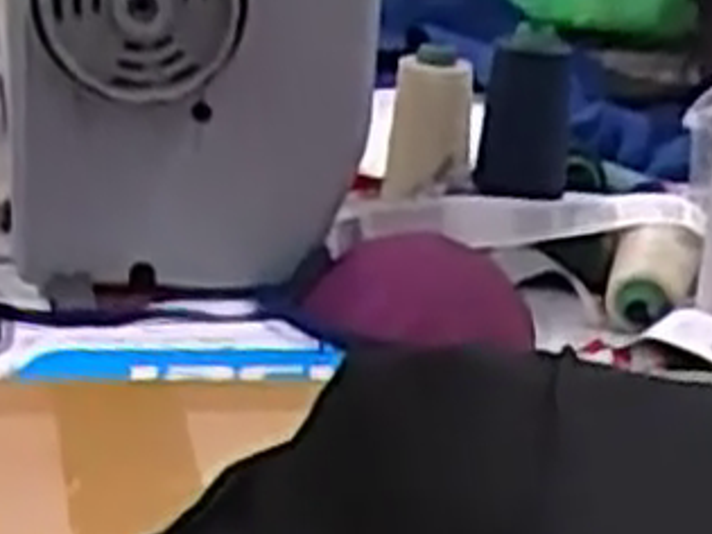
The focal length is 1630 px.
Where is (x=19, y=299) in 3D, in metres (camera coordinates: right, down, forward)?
(-0.178, 0.018, 0.887)

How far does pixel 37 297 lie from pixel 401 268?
19.5 cm

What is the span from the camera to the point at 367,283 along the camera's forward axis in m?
0.906

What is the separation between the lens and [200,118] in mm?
848

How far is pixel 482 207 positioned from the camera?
0.925 meters

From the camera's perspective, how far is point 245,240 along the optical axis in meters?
0.885

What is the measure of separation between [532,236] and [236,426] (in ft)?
0.850

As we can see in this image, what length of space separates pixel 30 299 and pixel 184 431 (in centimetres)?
18.8

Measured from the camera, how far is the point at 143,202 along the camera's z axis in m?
0.871

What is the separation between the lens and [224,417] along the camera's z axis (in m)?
0.733

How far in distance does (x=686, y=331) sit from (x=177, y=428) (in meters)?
0.263

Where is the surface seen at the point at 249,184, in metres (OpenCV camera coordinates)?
(-0.055, -0.043, 0.870)

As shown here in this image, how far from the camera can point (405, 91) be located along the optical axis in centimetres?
111.8

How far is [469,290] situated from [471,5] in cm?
73.0

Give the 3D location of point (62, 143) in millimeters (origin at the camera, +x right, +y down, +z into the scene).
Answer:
(-152, -64, 874)

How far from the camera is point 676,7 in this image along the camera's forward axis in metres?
1.628

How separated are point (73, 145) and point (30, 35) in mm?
61

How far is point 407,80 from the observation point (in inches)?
43.04
